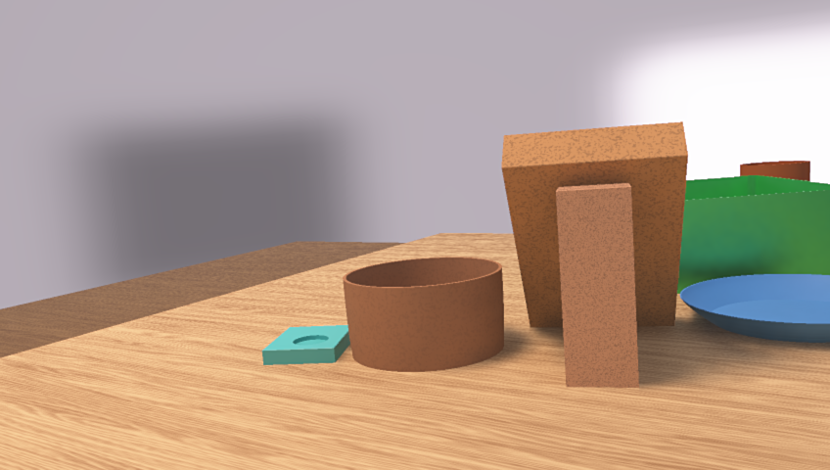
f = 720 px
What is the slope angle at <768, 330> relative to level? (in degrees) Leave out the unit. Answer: 40
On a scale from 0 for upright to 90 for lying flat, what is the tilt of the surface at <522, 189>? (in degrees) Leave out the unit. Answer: 41
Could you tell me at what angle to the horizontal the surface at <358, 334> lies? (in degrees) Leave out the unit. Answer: 87
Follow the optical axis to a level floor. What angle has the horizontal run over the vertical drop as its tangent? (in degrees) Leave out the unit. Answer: 83
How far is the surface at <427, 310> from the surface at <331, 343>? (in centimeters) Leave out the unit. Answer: 11.1
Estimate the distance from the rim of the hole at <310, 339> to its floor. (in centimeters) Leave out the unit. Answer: 0.4
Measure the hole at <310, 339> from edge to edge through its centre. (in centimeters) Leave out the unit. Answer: 3.2
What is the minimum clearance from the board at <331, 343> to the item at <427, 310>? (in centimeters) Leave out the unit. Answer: 0.8
